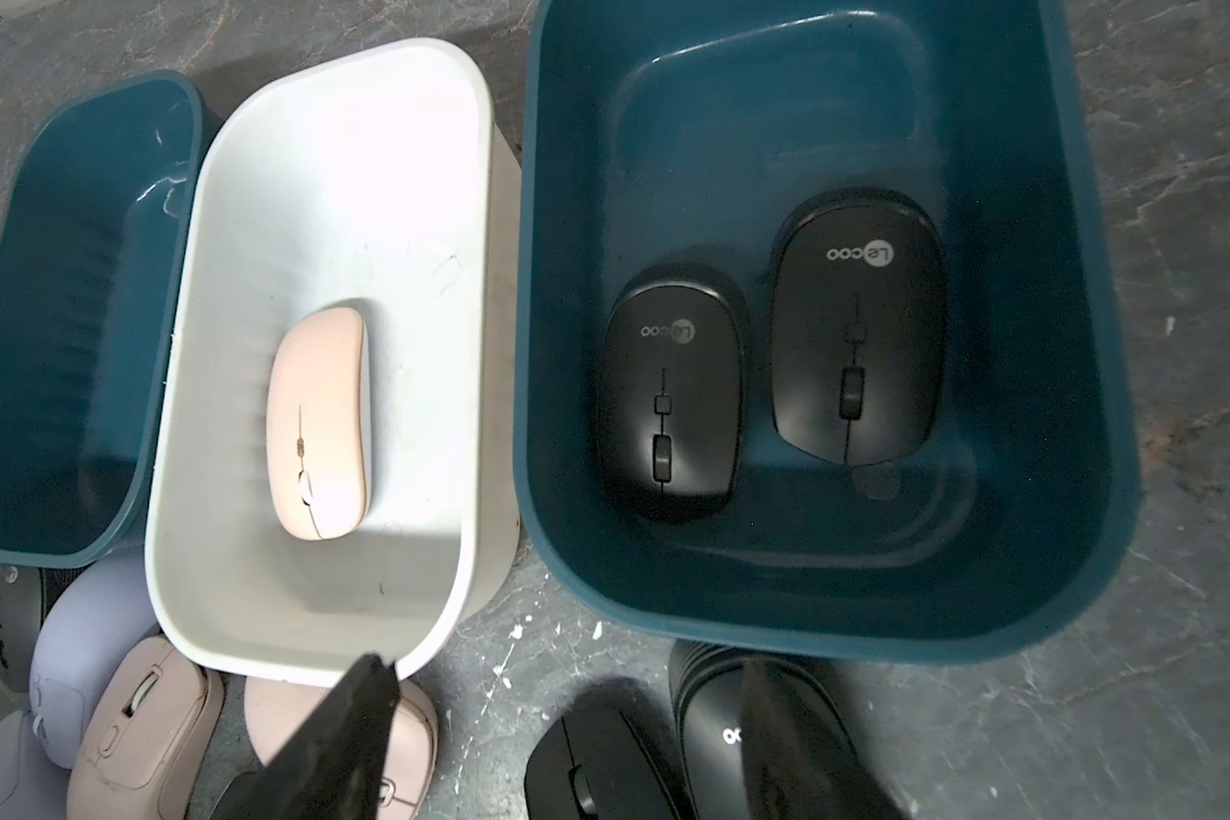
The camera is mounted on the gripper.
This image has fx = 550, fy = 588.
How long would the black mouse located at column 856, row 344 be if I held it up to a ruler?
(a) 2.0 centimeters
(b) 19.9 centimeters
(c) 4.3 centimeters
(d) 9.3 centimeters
d
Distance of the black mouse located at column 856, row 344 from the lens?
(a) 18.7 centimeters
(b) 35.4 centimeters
a
